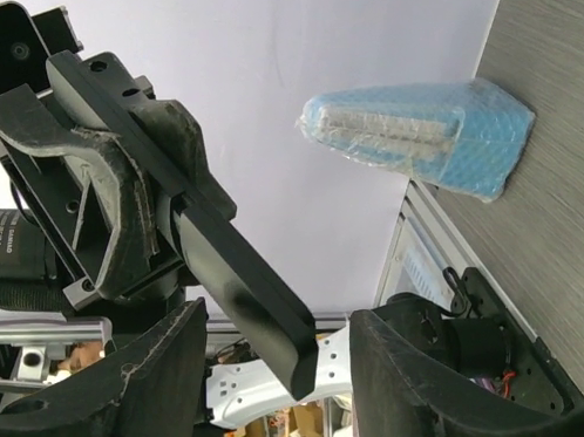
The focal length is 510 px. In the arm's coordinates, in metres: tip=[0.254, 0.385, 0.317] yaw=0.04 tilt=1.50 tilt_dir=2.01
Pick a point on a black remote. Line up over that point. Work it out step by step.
Black remote: at (238, 270)
Going straight down, the gripper lands at: (276, 313)
Gap right in the image ≈ 0.015 m (measured in the arm's xy plane; from this camera angle, the point appears left of the landing spot)
Gap up in the image ≈ 0.008 m
Image right, in the arm's axes = (cos(yaw), sin(yaw)) = (cos(0.04), sin(0.04)) = (0.999, 0.040)
Image up, in the arm's axes = (-sin(yaw), cos(yaw)) = (-0.040, 0.999)
Move = gap right * image right + gap up * image up = 0.015 * (0.999, 0.040) + 0.008 * (-0.040, 0.999) = (0.015, 0.009) m
New position = tip + move = (0.254, 0.385) + (0.015, 0.009) = (0.269, 0.394) m
Distance to move = sqrt(0.015^2 + 0.009^2) = 0.017 m
Lined up before moving (within 0.02 m)? 0.017 < 0.02, so yes
